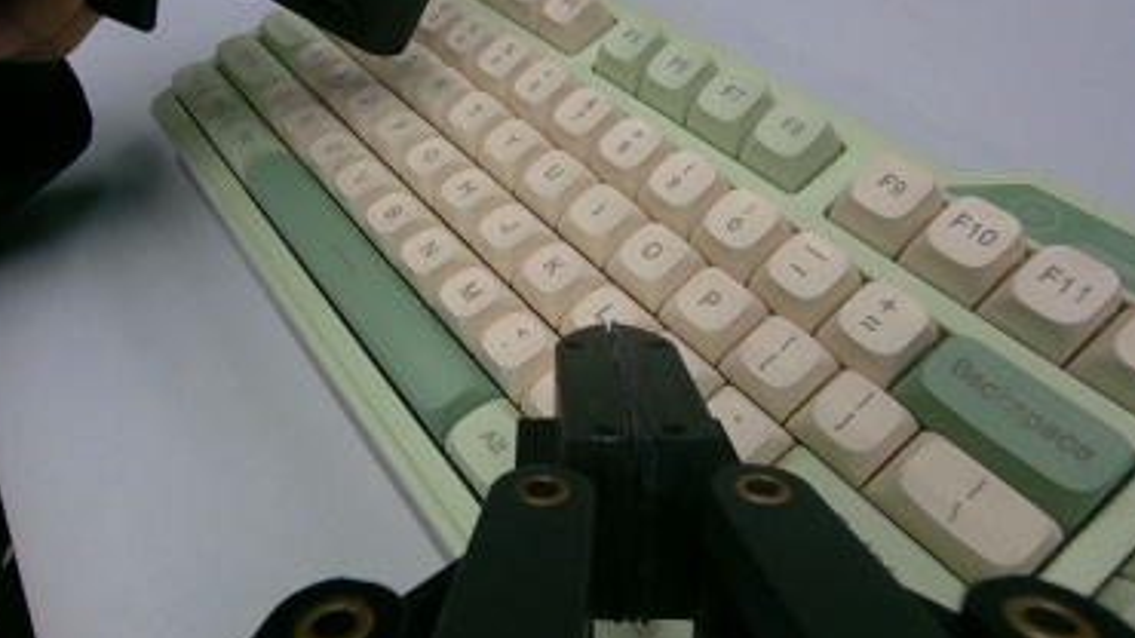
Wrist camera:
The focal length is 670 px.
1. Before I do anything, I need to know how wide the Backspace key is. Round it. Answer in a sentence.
The real width of the Backspace key is roughly 2 cm.
